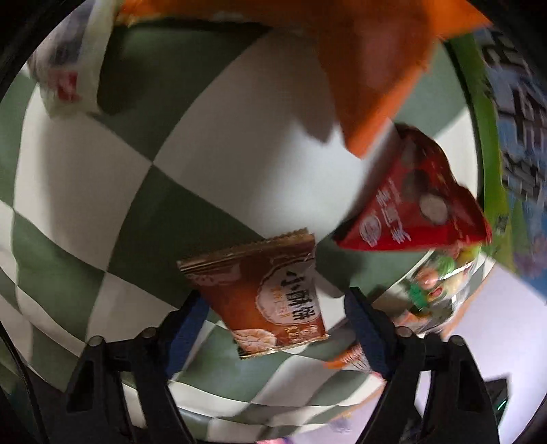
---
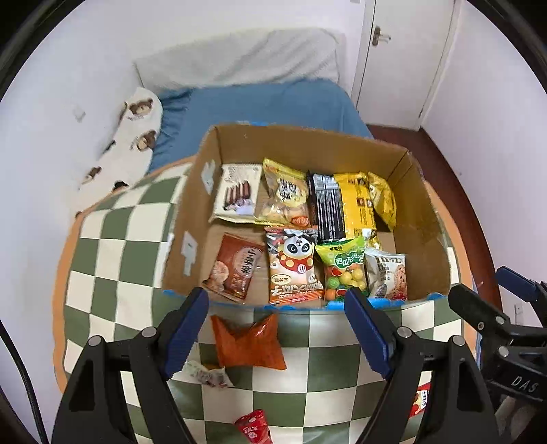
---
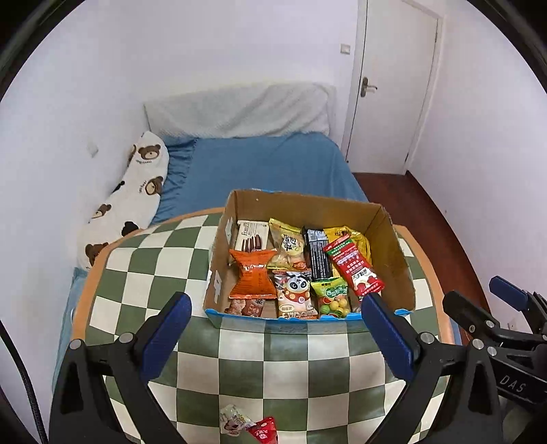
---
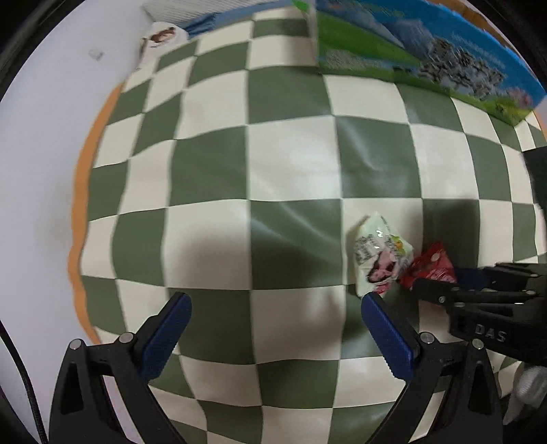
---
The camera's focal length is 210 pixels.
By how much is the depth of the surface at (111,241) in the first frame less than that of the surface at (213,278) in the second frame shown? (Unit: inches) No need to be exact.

7 inches.

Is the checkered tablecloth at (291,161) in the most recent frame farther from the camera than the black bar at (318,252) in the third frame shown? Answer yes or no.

No.

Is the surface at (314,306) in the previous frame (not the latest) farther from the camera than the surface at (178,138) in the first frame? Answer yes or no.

Yes.

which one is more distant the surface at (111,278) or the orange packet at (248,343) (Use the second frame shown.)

The surface at (111,278).

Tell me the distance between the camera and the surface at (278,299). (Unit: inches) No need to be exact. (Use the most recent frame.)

~6 inches.

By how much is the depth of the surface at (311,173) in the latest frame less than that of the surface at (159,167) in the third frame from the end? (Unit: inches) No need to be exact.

27 inches.

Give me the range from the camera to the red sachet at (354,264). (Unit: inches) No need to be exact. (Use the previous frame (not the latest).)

~14 inches.

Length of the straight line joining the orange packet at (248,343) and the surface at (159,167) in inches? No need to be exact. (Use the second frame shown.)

~36 inches.

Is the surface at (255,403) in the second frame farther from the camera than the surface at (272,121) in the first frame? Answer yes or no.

Yes.

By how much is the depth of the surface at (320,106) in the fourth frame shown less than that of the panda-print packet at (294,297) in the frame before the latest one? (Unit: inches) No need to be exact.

7 inches.

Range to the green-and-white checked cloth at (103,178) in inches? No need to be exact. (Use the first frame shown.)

~3 inches.

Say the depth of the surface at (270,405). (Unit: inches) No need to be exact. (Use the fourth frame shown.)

~6 inches.

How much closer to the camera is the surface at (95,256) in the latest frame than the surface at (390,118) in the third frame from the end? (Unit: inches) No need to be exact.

54 inches.

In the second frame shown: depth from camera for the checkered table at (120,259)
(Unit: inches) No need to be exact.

~11 inches.

